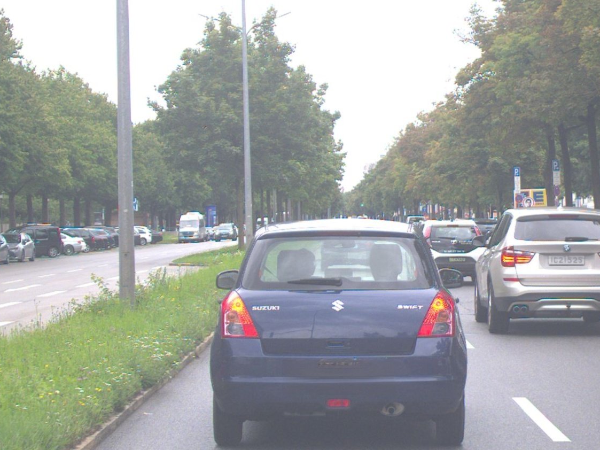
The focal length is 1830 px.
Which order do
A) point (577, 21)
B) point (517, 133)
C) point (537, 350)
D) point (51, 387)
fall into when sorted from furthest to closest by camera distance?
point (517, 133) > point (577, 21) > point (537, 350) > point (51, 387)

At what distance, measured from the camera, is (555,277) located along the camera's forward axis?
2260 centimetres

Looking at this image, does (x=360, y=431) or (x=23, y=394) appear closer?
(x=360, y=431)

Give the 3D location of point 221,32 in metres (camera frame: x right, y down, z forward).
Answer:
(-3.09, -7.53, 72.39)

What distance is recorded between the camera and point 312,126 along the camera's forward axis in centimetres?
7262

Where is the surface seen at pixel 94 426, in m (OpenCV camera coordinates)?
(-1.31, 1.27, 11.68)

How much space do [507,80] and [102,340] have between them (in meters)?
50.4

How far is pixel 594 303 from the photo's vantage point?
22553 millimetres

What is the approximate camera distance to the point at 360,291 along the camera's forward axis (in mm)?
11209

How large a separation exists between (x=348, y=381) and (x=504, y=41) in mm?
57360

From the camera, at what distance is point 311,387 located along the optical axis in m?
10.8

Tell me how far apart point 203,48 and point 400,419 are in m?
64.5

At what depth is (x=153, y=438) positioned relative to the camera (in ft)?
42.6

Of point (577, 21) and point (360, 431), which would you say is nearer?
point (360, 431)

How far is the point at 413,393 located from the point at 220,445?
1.25 metres

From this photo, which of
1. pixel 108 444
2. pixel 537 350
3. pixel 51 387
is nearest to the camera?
pixel 108 444

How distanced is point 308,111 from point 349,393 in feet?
204

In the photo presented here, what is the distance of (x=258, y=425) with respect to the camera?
1115 centimetres

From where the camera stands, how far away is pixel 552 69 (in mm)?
58207

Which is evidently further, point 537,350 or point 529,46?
point 529,46

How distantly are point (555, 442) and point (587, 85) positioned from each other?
137 feet

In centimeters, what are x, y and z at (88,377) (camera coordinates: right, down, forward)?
(-164, 118, 1430)

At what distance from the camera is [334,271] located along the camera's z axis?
36.8 feet
